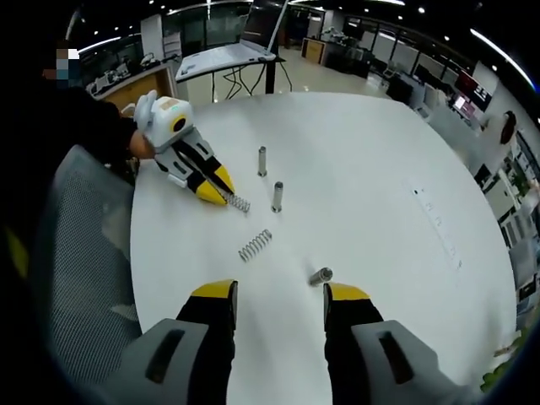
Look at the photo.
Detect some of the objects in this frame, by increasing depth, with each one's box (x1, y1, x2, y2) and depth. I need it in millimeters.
- metal pin: [309, 267, 333, 286], 174 mm
- metal pin: [272, 181, 283, 213], 254 mm
- metal pin: [257, 146, 267, 177], 264 mm

